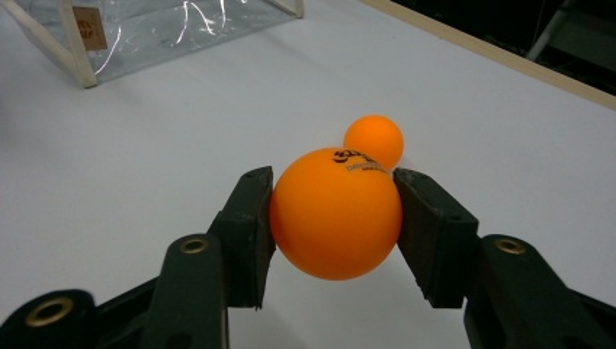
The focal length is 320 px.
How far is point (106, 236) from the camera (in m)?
0.174
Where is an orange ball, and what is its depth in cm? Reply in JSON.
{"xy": [334, 214], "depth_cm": 7.8}
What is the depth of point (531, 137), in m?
0.264
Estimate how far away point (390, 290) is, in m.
0.168
